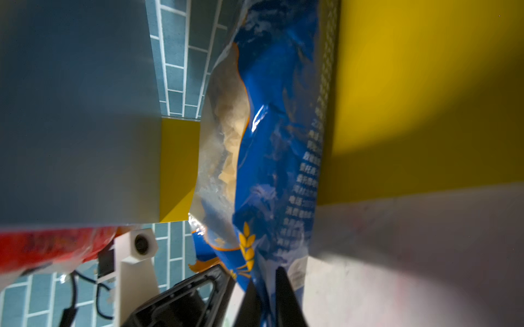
Q: Quick check: fingertips to the blue pasta bag seen at (277,113), along the approach axis, how far?
A: 32 mm
Q: What is the lateral distance, with direction, from the gripper tips to the blue pasta bag seen at (277,113)?
A: right by 7 mm
Q: How far do you have to raise or lower the gripper, in its own frame, to point straight at the blue pasta bag seen at (277,113)?
[A] up by 70 mm
[B] down by 70 mm
A: A
